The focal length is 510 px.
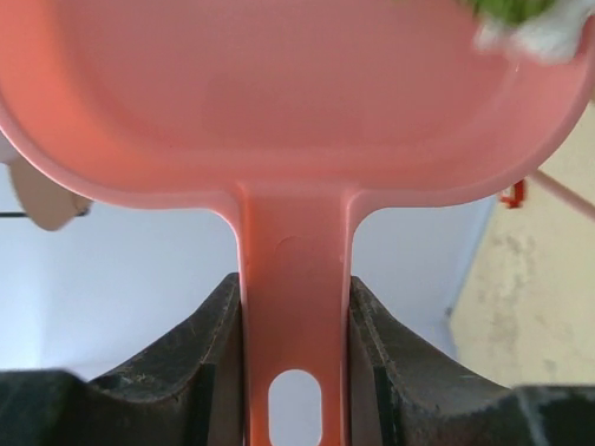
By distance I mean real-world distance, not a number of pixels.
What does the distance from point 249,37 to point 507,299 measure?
759mm

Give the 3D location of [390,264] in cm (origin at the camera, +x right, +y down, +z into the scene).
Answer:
(17.7, 8.0, 97.9)

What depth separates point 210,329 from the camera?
0.323 feet

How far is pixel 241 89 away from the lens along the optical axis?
0.13 metres

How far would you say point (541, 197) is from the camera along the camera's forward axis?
65.1 centimetres

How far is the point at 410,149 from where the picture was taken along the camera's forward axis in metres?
0.13

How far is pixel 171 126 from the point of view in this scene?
130 millimetres

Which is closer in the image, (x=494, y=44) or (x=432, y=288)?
(x=494, y=44)

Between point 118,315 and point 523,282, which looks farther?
point 118,315

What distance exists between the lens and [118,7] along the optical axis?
0.423 feet

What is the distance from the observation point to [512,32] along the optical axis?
119mm

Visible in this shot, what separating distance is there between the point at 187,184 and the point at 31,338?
1.09 m

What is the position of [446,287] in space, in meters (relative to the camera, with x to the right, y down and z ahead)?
(0.308, 0.133, 1.056)

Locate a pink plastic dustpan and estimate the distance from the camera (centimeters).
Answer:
(265, 84), 12.9 centimeters

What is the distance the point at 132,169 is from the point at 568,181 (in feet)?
1.91

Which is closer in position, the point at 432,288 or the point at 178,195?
the point at 178,195

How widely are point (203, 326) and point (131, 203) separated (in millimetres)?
33

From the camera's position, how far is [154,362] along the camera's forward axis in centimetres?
8.2
